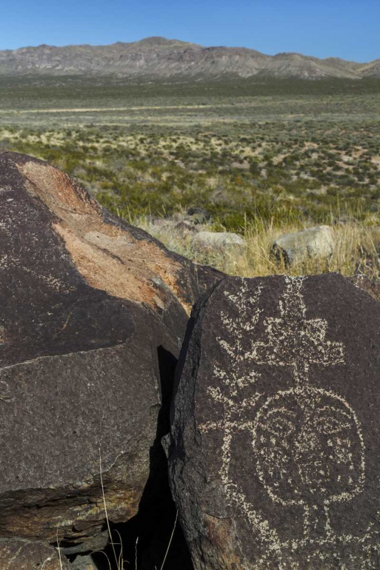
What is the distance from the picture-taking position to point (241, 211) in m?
9.83

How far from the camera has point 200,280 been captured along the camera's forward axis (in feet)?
12.5

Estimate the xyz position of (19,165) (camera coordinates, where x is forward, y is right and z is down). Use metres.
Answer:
(3.00, -0.99, -0.70)

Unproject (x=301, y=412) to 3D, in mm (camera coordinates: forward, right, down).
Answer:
(1902, 411, 471)

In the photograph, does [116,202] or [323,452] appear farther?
[116,202]

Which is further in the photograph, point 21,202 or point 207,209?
point 207,209

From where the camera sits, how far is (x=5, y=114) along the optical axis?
4531 cm

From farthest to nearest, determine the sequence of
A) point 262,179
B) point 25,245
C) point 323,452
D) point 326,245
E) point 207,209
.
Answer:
point 262,179
point 207,209
point 326,245
point 25,245
point 323,452

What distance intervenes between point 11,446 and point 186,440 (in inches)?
25.4

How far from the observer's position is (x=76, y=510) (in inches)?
82.3

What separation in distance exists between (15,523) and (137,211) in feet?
25.0

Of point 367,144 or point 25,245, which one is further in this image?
point 367,144

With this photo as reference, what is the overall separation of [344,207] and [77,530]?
11.6 metres

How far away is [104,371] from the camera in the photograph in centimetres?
204

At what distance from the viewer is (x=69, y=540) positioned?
221 centimetres

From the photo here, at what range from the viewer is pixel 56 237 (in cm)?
265

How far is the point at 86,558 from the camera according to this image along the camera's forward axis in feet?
7.76

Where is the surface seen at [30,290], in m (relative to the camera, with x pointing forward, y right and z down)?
(2.42, -0.75, 0.03)

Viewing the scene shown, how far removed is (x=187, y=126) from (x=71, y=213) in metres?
37.6

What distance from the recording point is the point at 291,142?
29891 millimetres

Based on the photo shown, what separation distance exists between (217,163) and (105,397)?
65.5 feet

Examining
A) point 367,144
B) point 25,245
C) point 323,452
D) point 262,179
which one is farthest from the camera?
point 367,144

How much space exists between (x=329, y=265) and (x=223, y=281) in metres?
3.13
